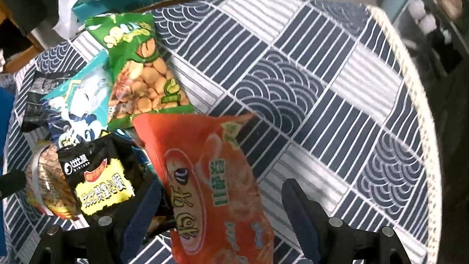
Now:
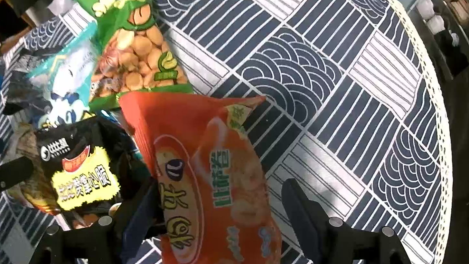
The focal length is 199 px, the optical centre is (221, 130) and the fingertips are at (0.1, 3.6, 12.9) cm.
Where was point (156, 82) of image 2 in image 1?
[163, 104]
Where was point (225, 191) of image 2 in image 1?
[223, 192]
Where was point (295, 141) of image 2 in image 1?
[282, 150]
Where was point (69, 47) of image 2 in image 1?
[83, 73]
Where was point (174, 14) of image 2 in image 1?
[175, 43]
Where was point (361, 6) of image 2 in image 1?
[343, 21]
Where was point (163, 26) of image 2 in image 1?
[166, 53]
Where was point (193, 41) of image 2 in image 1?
[192, 67]
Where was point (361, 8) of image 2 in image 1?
[342, 23]
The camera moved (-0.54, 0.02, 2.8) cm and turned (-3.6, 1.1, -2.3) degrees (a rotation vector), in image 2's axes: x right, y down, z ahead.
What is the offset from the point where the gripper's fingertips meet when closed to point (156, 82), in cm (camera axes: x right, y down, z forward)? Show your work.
Match in image 1: (163, 104)
Lens distortion: small
Corrected for the turn = (163, 104) rotated by (3.6, -1.1, 2.3) degrees = (160, 89)
Disparity in y = 89 − 82 = 7 px, too small to triangulate
Depth ≈ 13.5 cm
Right of the camera ≈ -4.7 cm
Down from the camera ≈ -3.5 cm
Offset = (right, down, depth) − fingertips = (-4.7, -3.5, 13.5) − (0.1, 3.6, 12.9) = (-4.8, -7.1, 0.6) cm
Is that point where the fingertips would close? no
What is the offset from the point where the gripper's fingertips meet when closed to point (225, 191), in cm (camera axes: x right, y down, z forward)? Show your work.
Match in image 1: (223, 192)
Lens distortion: too large to triangulate
Depth ≈ 11.1 cm
Right of the camera = (x − centre x) × depth / focal length = (225 − 221) × 11.1 / 199 = 0.2 cm
Down from the camera = (y − centre y) × depth / focal length = (191 − 130) × 11.1 / 199 = 3.4 cm
Offset = (right, down, depth) − fingertips = (0.2, 3.4, 11.1) − (0.1, 3.6, 12.9) = (0.1, -0.2, -1.8) cm
Is that point where the fingertips would close? yes
